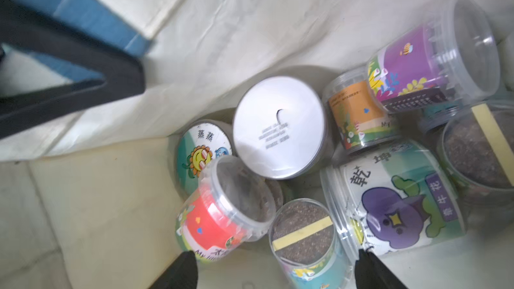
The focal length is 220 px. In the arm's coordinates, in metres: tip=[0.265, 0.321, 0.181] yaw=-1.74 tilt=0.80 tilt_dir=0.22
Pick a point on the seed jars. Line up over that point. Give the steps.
Seed jars: pixel (403, 208)
Where the gripper would land: (315, 237)
Gap right in the picture ≈ 0.065 m
Gap up in the picture ≈ 0.022 m
Picture right, in the arm's axes = (cos(yaw), sin(yaw)) = (cos(-1.74), sin(-1.74)) = (-0.168, -0.986)
Picture up, in the arm's axes = (-sin(yaw), cos(yaw)) = (0.986, -0.168)
Move = gap right × picture right + gap up × picture up = 0.065 × (-0.168, -0.986) + 0.022 × (0.986, -0.168) = (0.011, -0.068) m
Target = tip + move = (0.265, 0.321) + (0.011, -0.068) = (0.276, 0.253) m
Distance to move = √(0.011² + (-0.068)²) = 0.069 m
Lined up already (within 0.02 m)? 0.069 ≥ 0.02, so no
